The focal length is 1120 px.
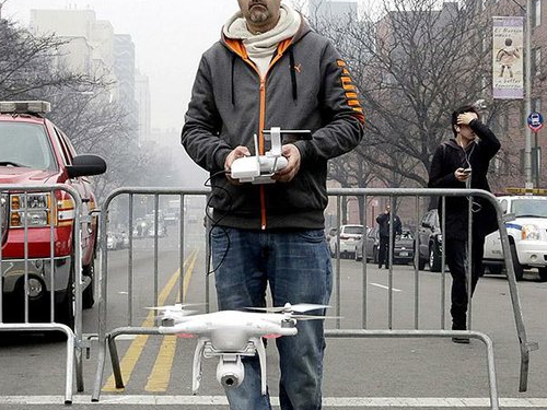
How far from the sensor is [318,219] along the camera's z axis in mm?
4582

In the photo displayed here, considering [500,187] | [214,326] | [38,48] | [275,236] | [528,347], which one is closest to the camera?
[214,326]

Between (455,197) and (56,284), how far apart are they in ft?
11.1

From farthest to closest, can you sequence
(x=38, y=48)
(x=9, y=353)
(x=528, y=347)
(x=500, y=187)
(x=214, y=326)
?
1. (x=500, y=187)
2. (x=38, y=48)
3. (x=9, y=353)
4. (x=528, y=347)
5. (x=214, y=326)

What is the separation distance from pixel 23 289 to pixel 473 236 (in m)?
3.55

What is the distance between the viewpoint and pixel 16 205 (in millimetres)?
9024

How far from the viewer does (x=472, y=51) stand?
40732 mm

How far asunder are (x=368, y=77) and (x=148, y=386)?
3536 centimetres

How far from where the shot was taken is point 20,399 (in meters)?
6.70

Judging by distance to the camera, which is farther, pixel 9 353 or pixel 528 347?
pixel 9 353

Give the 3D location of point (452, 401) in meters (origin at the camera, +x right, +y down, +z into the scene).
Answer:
(1.07, 1.18, 6.70)

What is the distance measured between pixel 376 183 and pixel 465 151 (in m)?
65.3

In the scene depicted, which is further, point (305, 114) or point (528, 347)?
point (528, 347)

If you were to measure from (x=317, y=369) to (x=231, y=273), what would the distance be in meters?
0.53

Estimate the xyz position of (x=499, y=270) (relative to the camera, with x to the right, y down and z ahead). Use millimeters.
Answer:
(5050, 1468, 25071)

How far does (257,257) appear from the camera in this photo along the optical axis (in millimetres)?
4545

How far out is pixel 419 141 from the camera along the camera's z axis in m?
43.1

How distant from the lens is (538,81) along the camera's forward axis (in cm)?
4775

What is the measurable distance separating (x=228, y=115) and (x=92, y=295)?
27.2 ft

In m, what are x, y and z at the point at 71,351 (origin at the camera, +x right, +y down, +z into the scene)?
(-1.23, 0.89, 6.80)

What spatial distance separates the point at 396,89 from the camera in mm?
41430

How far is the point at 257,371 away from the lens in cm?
433
